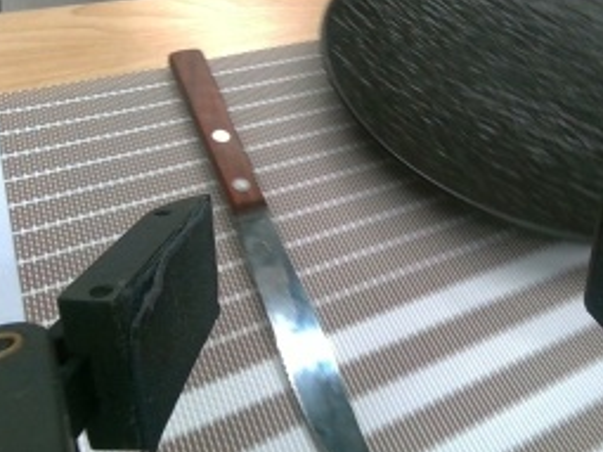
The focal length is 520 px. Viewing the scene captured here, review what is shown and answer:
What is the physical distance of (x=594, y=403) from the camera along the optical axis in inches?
6.39

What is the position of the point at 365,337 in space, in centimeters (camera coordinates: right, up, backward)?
(2.2, -3.8, -17.3)

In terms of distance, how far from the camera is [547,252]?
19.8 cm

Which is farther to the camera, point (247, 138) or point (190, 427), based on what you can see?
point (247, 138)

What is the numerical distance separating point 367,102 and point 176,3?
0.17 metres

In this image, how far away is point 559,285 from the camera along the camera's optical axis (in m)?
0.19

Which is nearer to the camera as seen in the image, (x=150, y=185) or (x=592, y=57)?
(x=150, y=185)

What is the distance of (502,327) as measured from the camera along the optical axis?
177 mm

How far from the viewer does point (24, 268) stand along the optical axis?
0.595 feet

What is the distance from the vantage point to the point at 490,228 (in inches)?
7.98

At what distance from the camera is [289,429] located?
0.15 m

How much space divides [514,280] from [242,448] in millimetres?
114

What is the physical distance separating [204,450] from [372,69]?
0.17 metres

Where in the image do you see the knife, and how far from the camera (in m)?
(268,280), 0.180 m

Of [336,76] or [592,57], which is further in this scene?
[592,57]

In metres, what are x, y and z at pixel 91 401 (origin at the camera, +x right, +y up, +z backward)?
(-0.028, -0.023, -0.071)

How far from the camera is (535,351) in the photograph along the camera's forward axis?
17.3 centimetres
